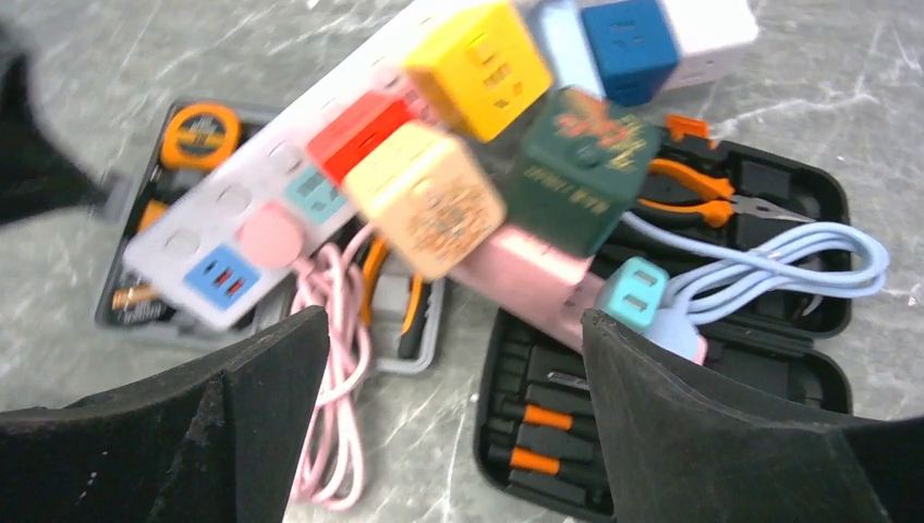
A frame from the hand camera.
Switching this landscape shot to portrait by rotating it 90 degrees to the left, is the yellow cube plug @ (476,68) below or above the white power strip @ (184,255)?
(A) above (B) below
(A) above

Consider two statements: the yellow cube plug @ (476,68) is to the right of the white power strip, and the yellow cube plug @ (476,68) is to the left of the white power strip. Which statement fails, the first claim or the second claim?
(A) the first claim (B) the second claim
(B) the second claim

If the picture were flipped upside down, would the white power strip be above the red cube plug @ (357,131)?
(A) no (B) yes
(B) yes

